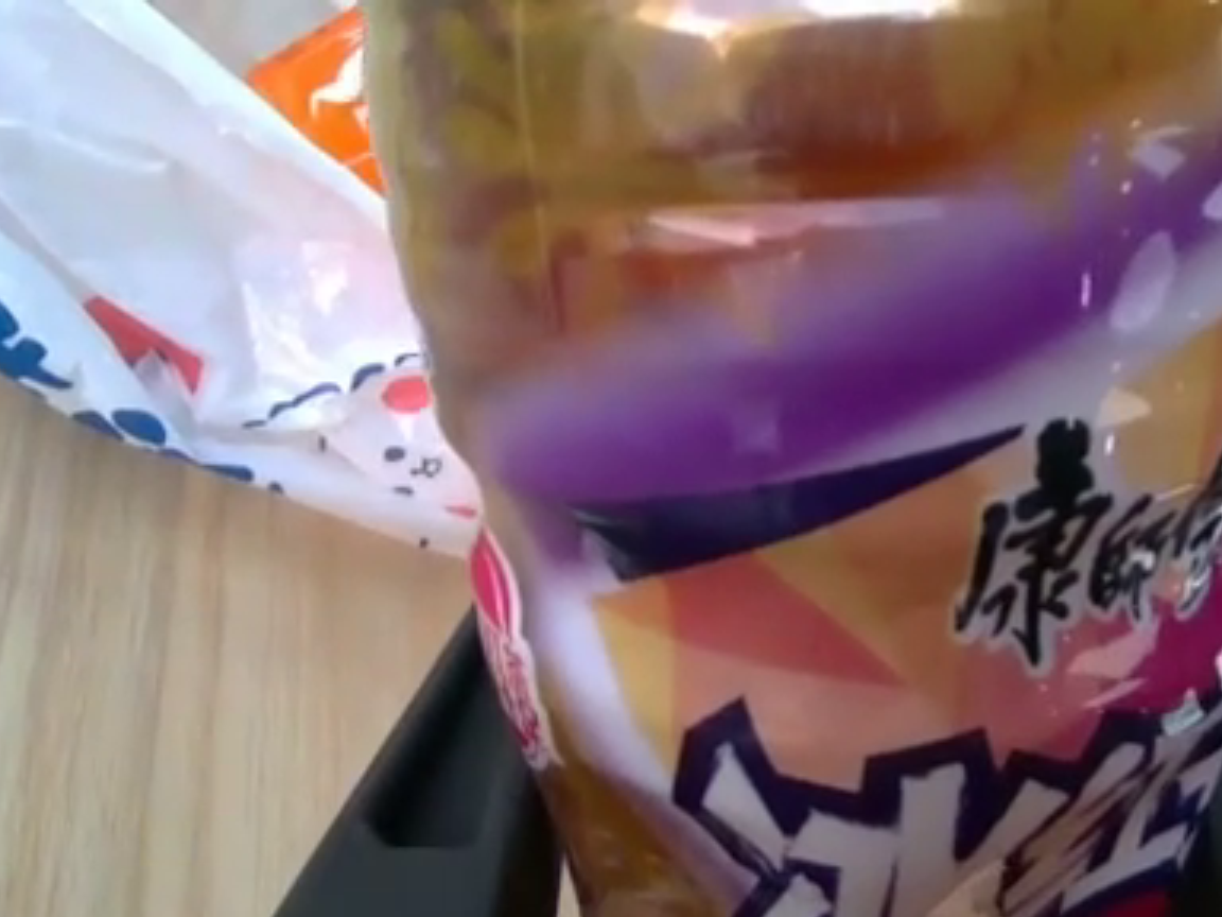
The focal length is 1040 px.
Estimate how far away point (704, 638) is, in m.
0.07
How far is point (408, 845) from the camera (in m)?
0.08
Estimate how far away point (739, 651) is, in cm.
6.5
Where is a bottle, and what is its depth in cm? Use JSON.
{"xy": [860, 259], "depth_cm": 5.3}
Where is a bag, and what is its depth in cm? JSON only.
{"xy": [4, 154], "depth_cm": 16.6}
